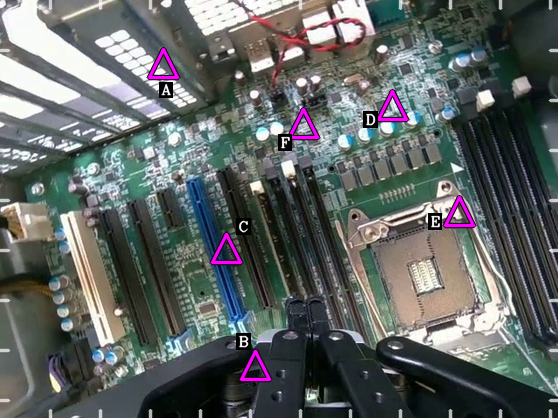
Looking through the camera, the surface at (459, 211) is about 20 centimeters away.
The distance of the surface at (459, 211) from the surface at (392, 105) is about 8 centimeters.
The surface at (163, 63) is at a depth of 15 centimeters.
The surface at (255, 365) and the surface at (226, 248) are 12 centimeters apart.
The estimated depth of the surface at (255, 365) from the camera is 10 centimeters.
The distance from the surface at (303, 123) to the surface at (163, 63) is 9 centimeters.
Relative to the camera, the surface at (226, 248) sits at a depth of 22 centimeters.
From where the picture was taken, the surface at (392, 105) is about 21 centimeters away.
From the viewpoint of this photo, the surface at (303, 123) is 21 centimeters away.
